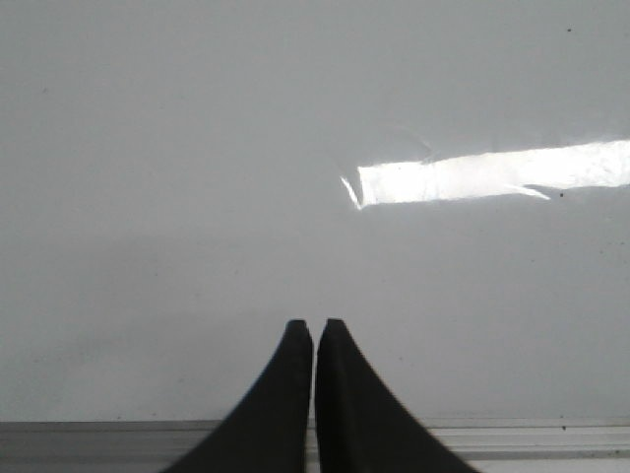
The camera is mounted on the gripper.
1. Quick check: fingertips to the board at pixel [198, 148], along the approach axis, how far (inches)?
About 3.0 in
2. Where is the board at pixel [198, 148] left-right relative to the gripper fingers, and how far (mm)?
41 mm left
